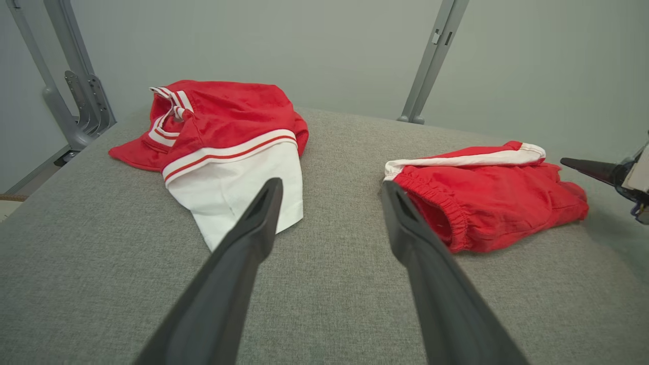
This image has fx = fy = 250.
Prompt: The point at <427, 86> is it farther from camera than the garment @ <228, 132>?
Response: yes

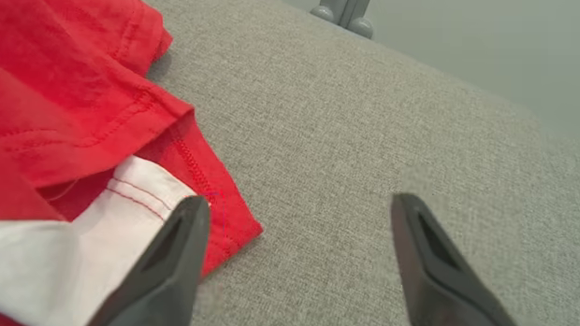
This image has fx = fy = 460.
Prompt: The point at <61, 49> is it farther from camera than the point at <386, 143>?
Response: no

